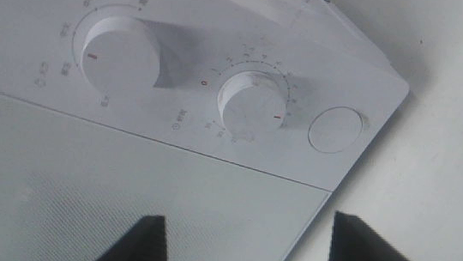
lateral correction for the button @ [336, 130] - 0.060 m right.
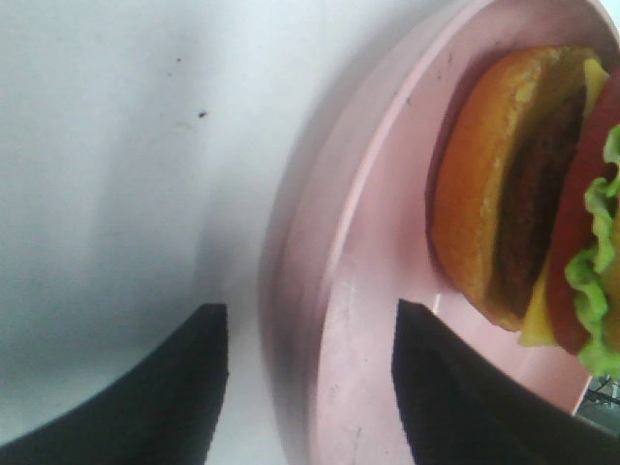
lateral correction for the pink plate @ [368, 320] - 0.021 m right.
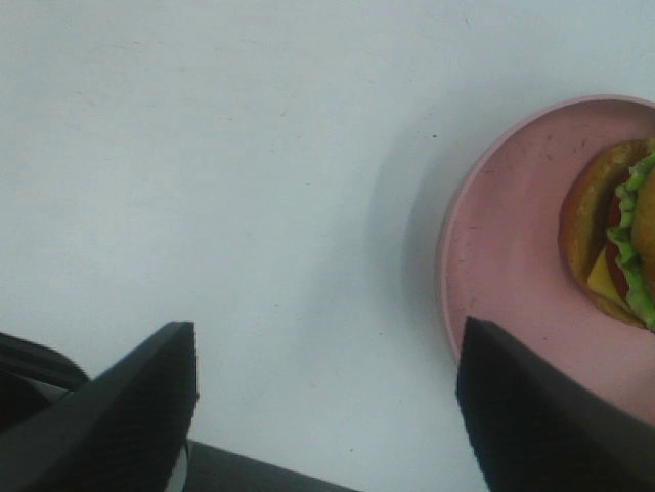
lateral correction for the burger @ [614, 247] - 0.148 m right.
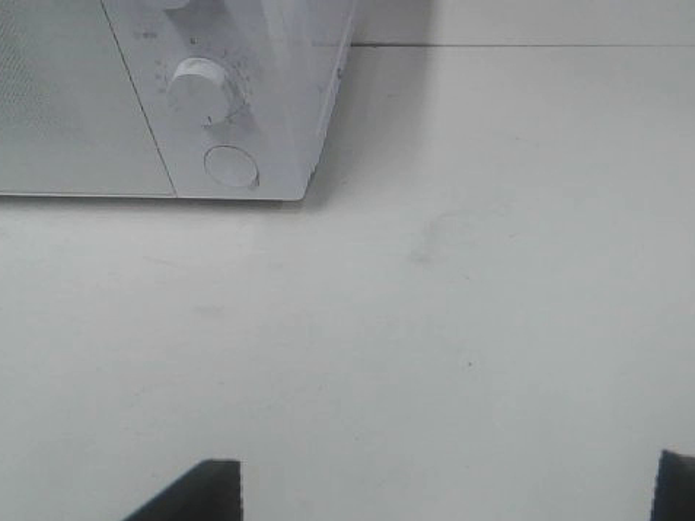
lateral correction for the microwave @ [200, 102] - 0.142 m left.
